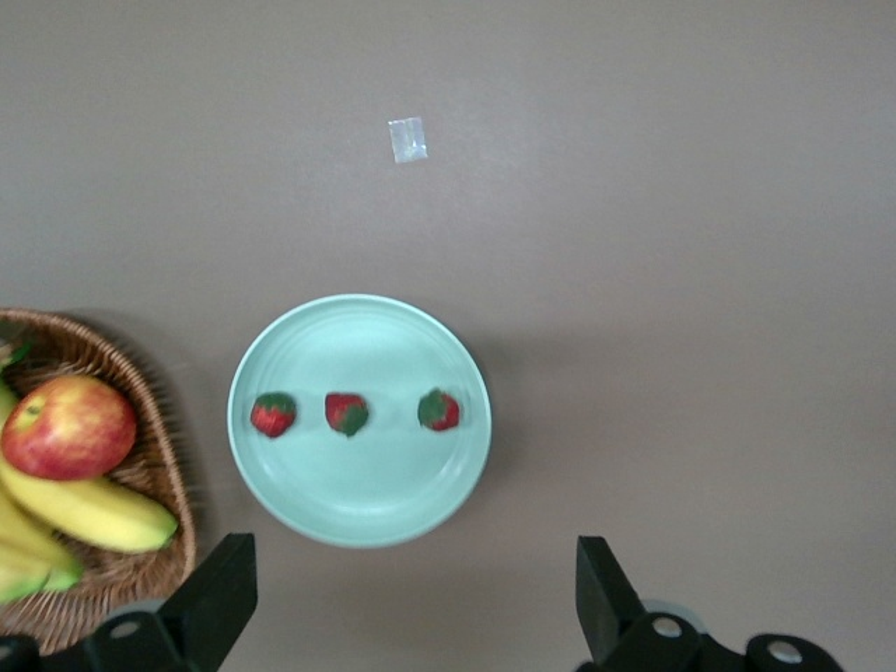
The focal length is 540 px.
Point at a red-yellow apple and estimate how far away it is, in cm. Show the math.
Location: (70, 430)
Edge pixels: (67, 375), (67, 479)
Span in the image = 479 - 375 = 104 px
Physical span ≈ 7.1 cm
Distance = focal length × physical span / span in the image = 540 × 7.1 / 104 = 36.9 cm
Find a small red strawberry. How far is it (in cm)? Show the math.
Location: (275, 413)
Edge pixels: (257, 428), (289, 397)
Span in the image = √((289 - 257)² + (428 - 397)²) = 45 px
Physical span ≈ 3.2 cm
Distance = focal length × physical span / span in the image = 540 × 3.2 / 45 = 38.4 cm
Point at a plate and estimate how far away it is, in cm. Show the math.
Location: (378, 486)
Edge pixels: (228, 420), (490, 420)
Span in the image = 490 - 228 = 262 px
Physical span ≈ 19.8 cm
Distance = focal length × physical span / span in the image = 540 × 19.8 / 262 = 40.8 cm
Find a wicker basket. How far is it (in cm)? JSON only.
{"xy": [119, 580], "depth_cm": 44.0}
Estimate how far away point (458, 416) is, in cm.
41.8
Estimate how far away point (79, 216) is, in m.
0.404
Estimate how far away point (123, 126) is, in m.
0.394
